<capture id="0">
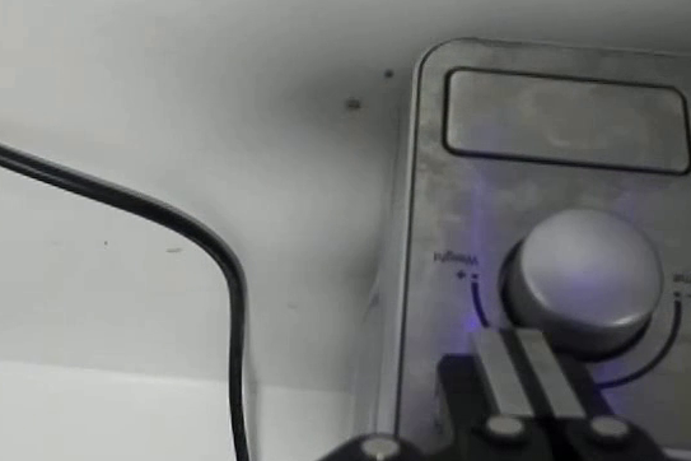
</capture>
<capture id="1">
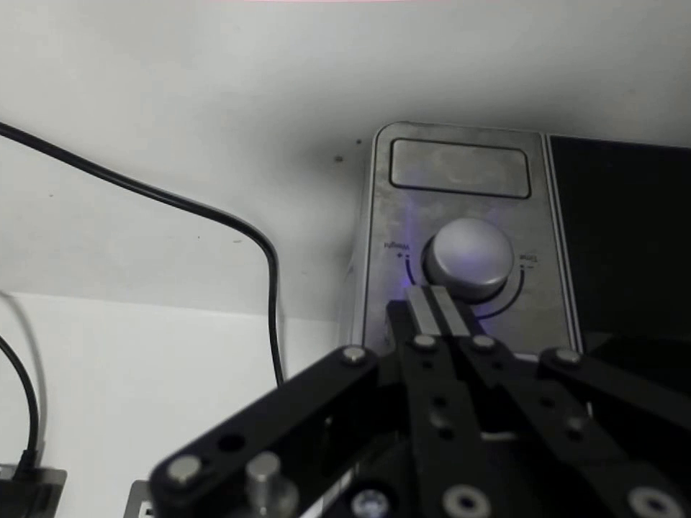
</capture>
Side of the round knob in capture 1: right.
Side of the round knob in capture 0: right.
